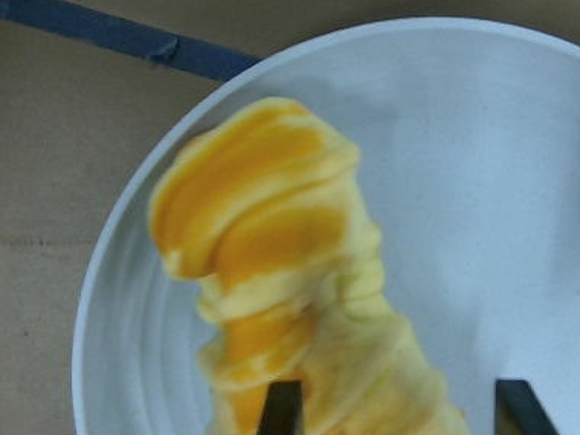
In this photo, of the spot at pixel column 34, row 132 and the spot at pixel column 264, row 113, the more distant one is the spot at pixel column 34, row 132.
The spot at pixel column 156, row 414 sits 22 centimeters from the camera.
Checking the spot at pixel column 64, row 415 against the spot at pixel column 280, row 399, the one with less depth is the spot at pixel column 280, row 399.
The distance between the lens and the spot at pixel column 92, row 110 is 22 centimeters.
A string stretched from the spot at pixel column 156, row 414 to the spot at pixel column 487, row 408 would measure 10 centimeters.
Measured from the camera, the spot at pixel column 487, row 408 is 22 centimeters away.
The actual distance between the spot at pixel column 64, row 415 and the spot at pixel column 34, row 132 is close to 9 centimeters.
